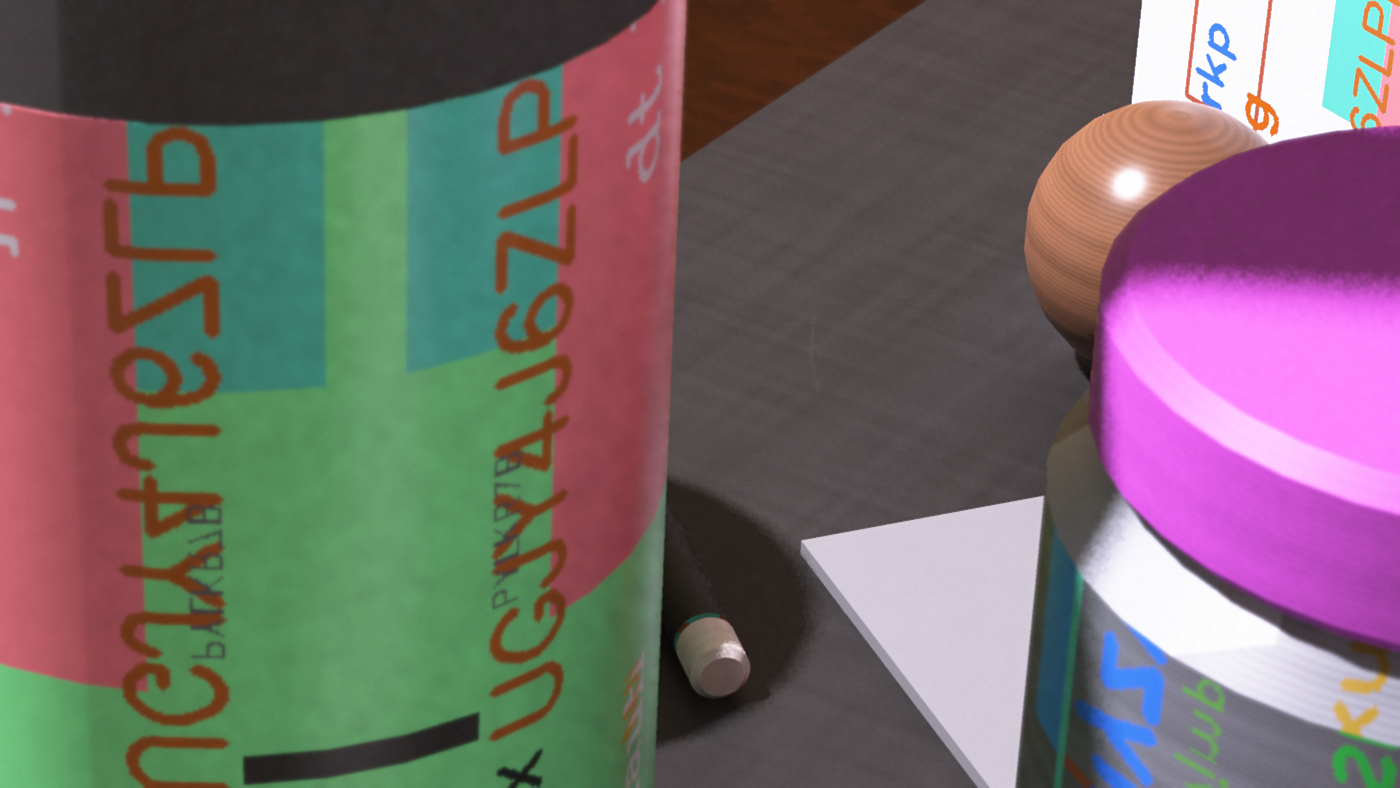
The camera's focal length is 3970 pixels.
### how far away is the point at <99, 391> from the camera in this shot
Approx. 30.7 centimeters

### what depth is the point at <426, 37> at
Approx. 29.6 centimeters

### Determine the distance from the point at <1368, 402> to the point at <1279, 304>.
Approx. 1.6 centimeters

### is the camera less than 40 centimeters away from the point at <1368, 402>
Yes

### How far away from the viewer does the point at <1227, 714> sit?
Approx. 30.3 centimeters

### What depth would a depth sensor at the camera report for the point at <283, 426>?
Approx. 30.9 centimeters

